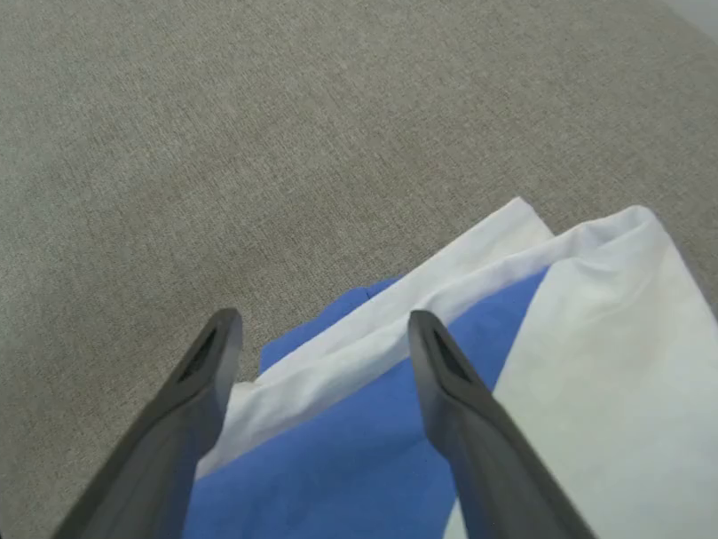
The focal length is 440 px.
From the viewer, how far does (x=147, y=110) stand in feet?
0.77

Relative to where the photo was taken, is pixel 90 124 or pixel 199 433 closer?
pixel 199 433

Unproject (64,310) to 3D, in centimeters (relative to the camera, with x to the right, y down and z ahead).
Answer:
(-14.6, 2.0, 20.5)

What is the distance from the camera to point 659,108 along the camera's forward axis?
9.41 inches

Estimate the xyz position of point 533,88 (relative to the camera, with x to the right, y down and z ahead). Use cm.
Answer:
(9.2, -9.6, 23.7)

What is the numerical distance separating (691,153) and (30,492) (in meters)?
0.35

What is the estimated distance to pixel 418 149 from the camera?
21.8 cm

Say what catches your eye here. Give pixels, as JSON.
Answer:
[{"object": "garment", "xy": [603, 375]}]

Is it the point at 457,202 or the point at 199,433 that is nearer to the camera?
the point at 199,433

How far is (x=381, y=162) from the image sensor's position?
216mm

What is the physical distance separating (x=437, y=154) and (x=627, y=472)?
0.492ft

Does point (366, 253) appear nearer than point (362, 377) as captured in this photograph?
No

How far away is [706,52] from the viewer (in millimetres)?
267

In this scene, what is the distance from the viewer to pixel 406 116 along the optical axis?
0.23 metres

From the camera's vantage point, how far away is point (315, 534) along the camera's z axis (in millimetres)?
154

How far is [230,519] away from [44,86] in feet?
0.89

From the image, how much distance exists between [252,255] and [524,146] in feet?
0.47

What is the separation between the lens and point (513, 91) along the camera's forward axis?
0.775ft
